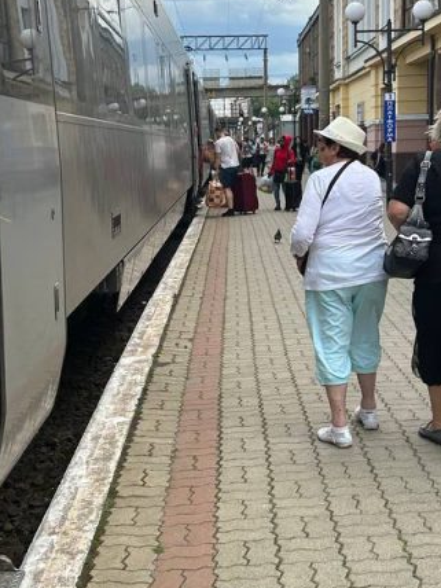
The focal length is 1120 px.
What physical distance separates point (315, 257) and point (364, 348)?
58 cm

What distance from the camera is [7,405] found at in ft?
11.8

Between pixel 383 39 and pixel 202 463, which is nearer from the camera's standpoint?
pixel 202 463

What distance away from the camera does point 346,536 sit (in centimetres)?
469

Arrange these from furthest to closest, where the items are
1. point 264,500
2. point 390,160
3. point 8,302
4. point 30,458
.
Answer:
point 390,160
point 30,458
point 264,500
point 8,302

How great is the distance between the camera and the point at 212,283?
13.4 m

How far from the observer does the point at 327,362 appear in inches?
233

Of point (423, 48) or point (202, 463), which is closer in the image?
point (202, 463)

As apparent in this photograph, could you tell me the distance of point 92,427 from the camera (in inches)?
248

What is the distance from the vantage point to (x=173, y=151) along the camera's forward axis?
16597 mm

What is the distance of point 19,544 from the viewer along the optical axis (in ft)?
16.5

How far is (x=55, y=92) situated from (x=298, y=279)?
8.32 m

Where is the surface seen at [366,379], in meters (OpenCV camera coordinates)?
(0.81, 0.48, 6.27)

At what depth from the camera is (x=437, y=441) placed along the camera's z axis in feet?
19.8

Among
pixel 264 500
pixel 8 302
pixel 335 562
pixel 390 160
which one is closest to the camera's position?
pixel 8 302

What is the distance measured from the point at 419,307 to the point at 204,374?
268cm

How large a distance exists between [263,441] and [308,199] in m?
1.38

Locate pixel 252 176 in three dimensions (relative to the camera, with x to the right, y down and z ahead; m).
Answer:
(0.74, -2.76, 26.18)

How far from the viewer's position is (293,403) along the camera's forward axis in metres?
7.17

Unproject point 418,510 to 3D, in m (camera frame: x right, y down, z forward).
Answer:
(0.87, 0.96, 4.99)

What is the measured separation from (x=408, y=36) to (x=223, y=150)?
48.3 ft

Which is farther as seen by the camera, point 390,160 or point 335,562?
point 390,160

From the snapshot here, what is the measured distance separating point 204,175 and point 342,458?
27.5 metres
